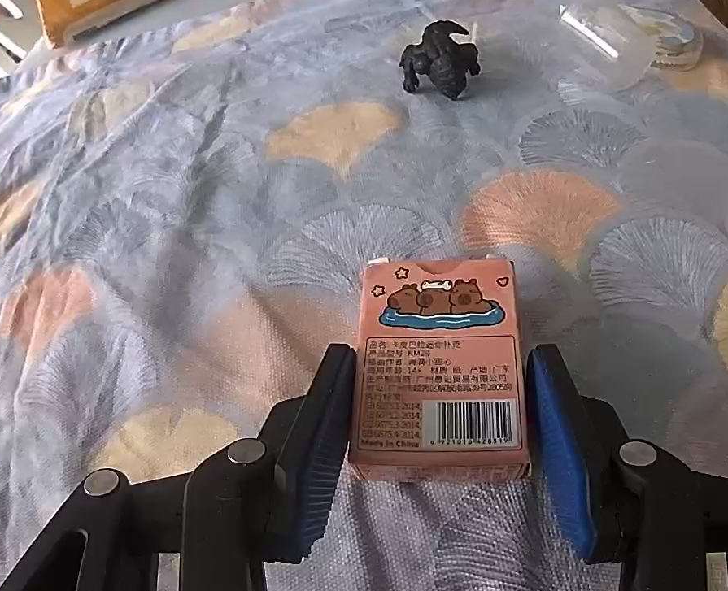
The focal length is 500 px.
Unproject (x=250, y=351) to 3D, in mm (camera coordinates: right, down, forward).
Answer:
(-34, 17, 146)

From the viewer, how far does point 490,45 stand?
22.5cm

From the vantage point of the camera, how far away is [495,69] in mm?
212

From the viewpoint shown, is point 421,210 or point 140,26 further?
point 140,26

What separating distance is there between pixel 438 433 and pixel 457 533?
0.03m

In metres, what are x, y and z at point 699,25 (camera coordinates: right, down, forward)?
(0.202, -0.162, 0.222)

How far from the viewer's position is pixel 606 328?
0.435ft

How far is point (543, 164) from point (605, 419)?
0.379ft

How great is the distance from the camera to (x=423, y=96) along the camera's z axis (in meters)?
0.21

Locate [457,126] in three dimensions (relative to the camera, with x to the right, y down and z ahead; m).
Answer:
(0.037, -0.068, 0.192)

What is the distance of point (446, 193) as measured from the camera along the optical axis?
0.562 feet

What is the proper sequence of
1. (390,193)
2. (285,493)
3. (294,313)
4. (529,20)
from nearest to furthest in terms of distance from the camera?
(285,493) → (294,313) → (390,193) → (529,20)

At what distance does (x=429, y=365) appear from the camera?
113 mm

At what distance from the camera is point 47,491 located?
126 millimetres

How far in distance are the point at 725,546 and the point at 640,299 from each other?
0.09 meters

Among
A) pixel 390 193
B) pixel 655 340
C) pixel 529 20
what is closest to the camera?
pixel 655 340

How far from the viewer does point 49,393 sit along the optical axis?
0.15 metres

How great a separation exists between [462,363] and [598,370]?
0.144 feet

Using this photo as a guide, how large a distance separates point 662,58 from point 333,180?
0.581 ft

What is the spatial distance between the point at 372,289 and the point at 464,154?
0.272 ft

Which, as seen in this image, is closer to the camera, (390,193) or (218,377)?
(218,377)

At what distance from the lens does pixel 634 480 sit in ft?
0.22

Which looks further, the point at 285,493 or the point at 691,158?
the point at 691,158
